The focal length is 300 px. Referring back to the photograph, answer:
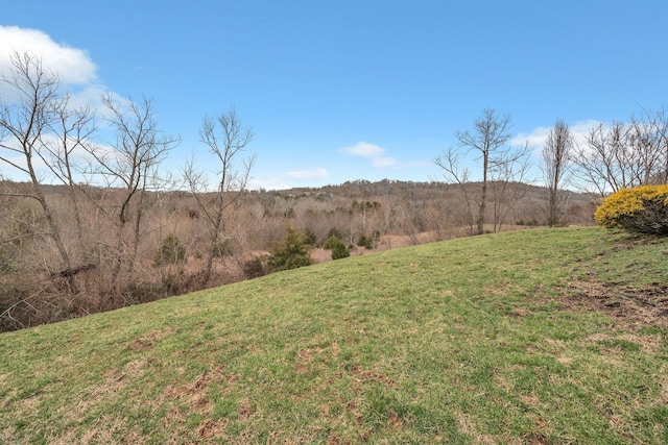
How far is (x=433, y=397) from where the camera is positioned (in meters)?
2.23

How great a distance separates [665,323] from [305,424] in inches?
134

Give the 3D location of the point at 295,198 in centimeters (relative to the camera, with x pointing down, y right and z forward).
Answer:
(-361, -573, 4466)

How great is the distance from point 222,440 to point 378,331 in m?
1.94

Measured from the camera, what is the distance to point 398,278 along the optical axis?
576 cm

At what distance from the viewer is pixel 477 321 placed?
136 inches

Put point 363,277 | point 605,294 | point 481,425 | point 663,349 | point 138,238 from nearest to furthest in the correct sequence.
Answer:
point 481,425 < point 663,349 < point 605,294 < point 363,277 < point 138,238

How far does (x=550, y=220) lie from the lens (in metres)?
13.3

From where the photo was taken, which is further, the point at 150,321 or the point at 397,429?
the point at 150,321

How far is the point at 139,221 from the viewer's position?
33.5ft

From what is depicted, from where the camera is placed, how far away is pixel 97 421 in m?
2.34

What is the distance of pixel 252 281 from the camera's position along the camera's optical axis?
7.71 m

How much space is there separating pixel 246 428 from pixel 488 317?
287 centimetres

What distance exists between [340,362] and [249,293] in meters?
3.76

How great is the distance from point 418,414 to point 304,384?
3.23ft

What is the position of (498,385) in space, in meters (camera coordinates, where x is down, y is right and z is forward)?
(1.25, 1.26, 2.27)

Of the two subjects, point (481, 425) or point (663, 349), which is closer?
point (481, 425)

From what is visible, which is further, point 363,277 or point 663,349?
point 363,277

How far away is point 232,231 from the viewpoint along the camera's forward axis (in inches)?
512

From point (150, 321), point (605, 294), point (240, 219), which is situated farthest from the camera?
point (240, 219)

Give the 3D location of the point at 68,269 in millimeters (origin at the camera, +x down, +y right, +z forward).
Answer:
(1310, -7410, 8281)

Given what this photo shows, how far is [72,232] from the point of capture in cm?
972

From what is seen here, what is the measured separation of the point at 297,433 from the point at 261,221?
16.3 m
